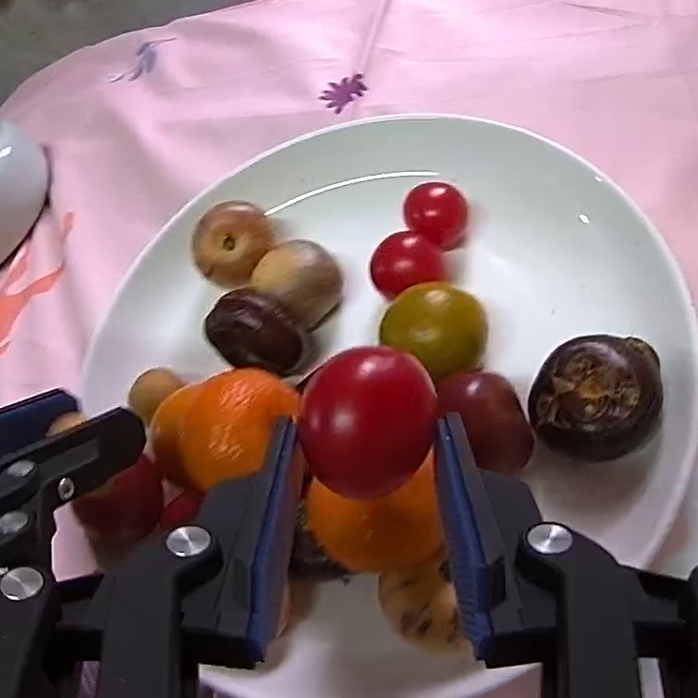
A scan reads the image's pixels row by row starting from the bottom. Which does it reach first, the cherry tomato near (432, 207) or the red tomato near (365, 426)?
Answer:
the red tomato
Sweeping sideways from the photo's centre, which direction gets you to the edge without ever passing the white oval plate near (561, 257), right or left?
Answer:
left
Measured horizontally, which side edge of the photo is a longer distance from the white oval plate near (561, 257): right or left?
Answer:
left
If the items were listed from top to bottom as they appear in the image, would the cherry tomato near (432, 207) come before the red tomato near (365, 426)?
Answer:
yes
